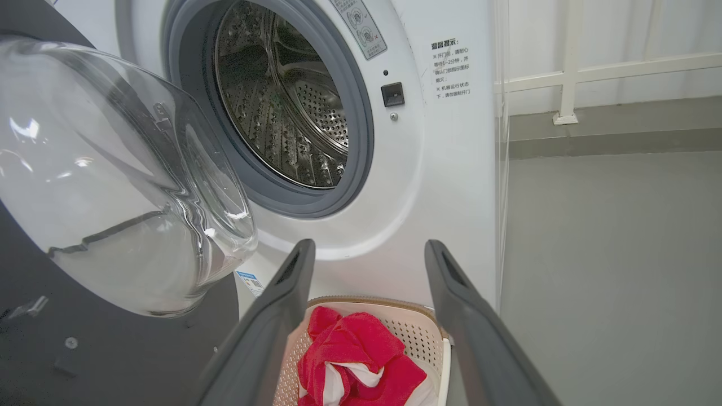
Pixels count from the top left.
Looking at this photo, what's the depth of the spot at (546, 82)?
Around 898 millimetres.
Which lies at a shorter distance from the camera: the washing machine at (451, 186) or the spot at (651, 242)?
The washing machine at (451, 186) is closer.
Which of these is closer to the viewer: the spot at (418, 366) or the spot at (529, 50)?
Closer: the spot at (418, 366)
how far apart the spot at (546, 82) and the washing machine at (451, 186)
Estimated: 881 millimetres.
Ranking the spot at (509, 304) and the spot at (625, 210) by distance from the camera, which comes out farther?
The spot at (625, 210) is farther.
